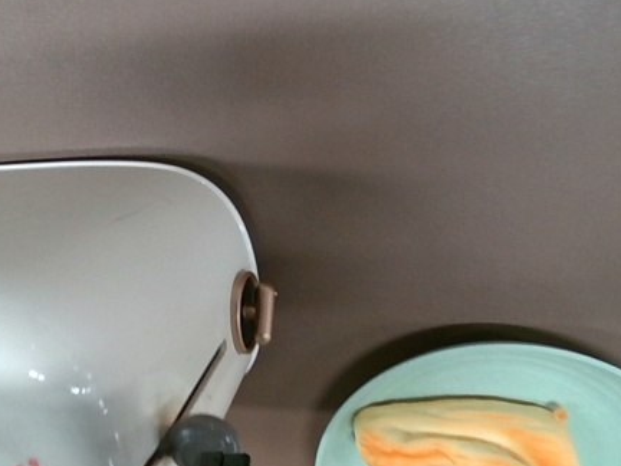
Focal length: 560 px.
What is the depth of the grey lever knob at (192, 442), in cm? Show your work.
Real size ≈ 2.3 cm
Endpoints: (167, 454), (231, 425)
Apparent size = √((231 - 167)² + (454 - 425)²) = 70 px
Distance = focal length · real size / apparent size = 560 · 2.3 / 70 = 18.4 cm
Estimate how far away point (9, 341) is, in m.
0.159
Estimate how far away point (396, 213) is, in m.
0.273
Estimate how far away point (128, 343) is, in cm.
17.6
